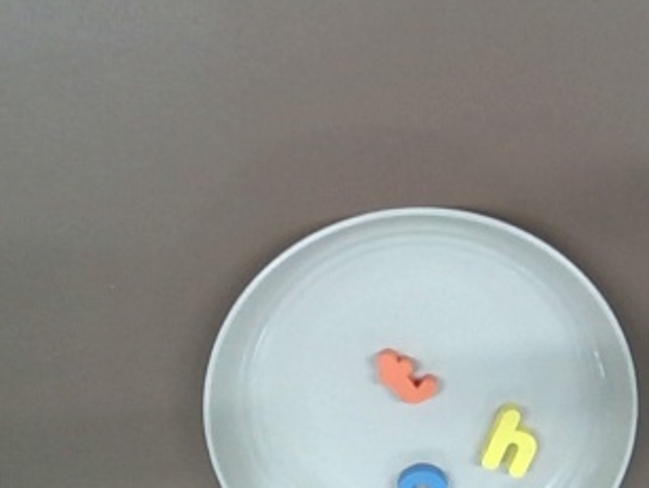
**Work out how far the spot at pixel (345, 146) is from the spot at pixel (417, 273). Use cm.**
6.5 centimeters

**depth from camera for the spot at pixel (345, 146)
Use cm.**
36.6 centimeters

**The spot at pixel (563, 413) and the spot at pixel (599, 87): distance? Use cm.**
15.2 centimeters

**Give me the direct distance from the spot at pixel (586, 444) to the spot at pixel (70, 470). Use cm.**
25.4 centimeters

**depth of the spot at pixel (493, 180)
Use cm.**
36.1 centimeters

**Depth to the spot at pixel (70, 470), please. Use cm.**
42.0 centimeters

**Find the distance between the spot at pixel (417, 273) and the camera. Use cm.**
37.1 centimeters

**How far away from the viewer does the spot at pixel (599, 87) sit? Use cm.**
34.6 centimeters

